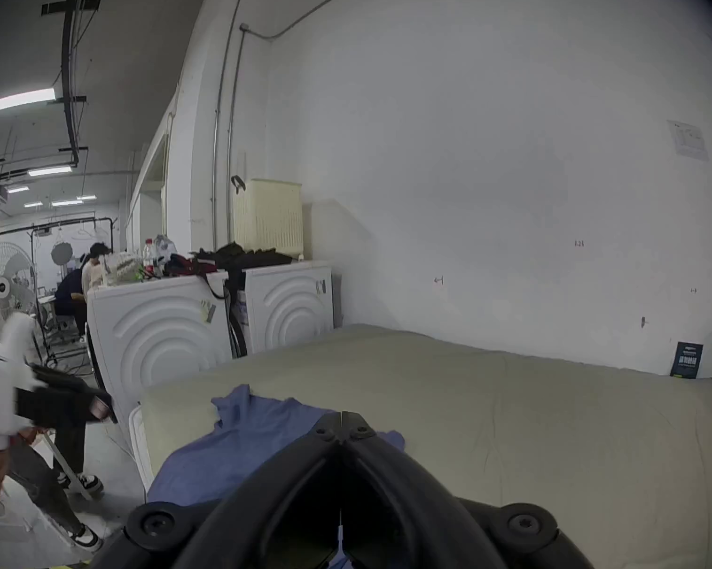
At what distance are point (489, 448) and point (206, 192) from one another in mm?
2120

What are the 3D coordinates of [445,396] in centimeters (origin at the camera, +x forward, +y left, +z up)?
(66.7, -25.1, -30.6)

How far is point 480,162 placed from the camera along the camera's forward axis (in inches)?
41.50

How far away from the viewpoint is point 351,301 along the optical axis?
5.304ft

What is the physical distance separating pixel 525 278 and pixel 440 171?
0.630 m

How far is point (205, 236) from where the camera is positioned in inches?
67.30

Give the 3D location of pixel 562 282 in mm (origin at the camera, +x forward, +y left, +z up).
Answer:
(888, -847, 22)

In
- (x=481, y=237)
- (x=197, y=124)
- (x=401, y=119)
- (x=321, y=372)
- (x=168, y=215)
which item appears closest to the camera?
(x=321, y=372)

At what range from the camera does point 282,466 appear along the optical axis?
0.065 meters

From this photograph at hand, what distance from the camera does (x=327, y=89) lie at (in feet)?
5.028

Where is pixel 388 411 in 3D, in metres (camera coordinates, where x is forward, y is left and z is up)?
(0.610, -0.084, -0.316)

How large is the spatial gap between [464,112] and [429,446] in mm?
1352

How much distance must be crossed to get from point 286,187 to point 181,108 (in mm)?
1648

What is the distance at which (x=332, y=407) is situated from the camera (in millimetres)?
636

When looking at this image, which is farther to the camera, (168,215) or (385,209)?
(168,215)

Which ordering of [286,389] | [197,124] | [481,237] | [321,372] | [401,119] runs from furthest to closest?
[197,124]
[401,119]
[481,237]
[321,372]
[286,389]

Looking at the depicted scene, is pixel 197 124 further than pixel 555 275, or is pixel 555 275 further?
pixel 197 124

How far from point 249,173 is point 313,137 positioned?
0.628 m

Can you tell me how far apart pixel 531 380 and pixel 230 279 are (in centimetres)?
120.6

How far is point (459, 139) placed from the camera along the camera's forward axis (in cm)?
109.4

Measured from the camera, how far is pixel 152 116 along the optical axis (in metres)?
3.639

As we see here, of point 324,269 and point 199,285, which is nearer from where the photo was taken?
point 199,285

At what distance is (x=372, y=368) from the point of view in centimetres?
86.6
